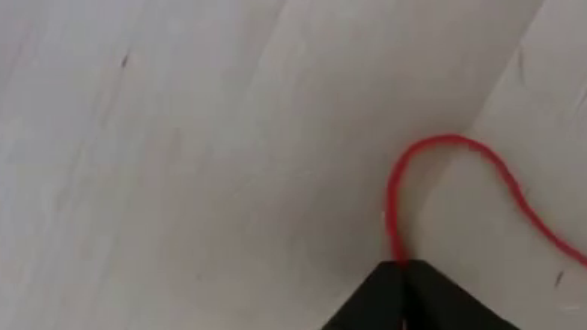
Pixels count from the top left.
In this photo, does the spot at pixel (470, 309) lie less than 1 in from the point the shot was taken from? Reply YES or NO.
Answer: NO
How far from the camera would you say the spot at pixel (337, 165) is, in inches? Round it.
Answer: Approximately 4 in.
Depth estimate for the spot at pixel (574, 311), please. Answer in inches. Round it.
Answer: 4 in from the camera.
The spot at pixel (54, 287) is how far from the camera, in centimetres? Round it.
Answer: It's about 12 cm away.
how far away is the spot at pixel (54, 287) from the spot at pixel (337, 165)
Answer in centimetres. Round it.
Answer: The distance is about 7 cm.
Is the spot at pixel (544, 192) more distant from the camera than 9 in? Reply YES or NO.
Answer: NO
